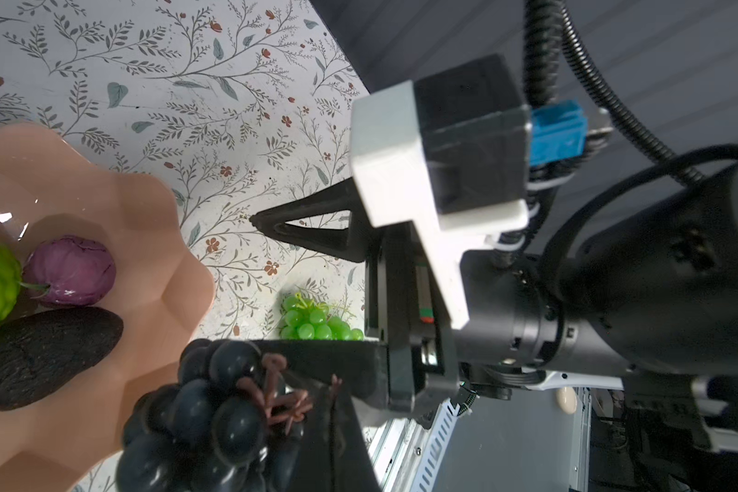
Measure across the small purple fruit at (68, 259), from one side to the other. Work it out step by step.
True size: about 5.1 cm
Opposite edges: (67, 235), (70, 305)
Size in pixels = sqrt((70 - 67)^2 + (305 - 235)^2) = 70 px
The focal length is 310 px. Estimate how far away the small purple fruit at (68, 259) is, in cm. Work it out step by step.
Depth = focal length * true size / size in pixels = 310 * 5.1 / 70 = 22.6 cm
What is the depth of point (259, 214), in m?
0.192
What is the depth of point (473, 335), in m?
0.145
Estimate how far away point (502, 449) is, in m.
0.561
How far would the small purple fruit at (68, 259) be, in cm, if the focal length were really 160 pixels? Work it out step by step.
Depth = focal length * true size / size in pixels = 160 * 5.1 / 70 = 11.7 cm
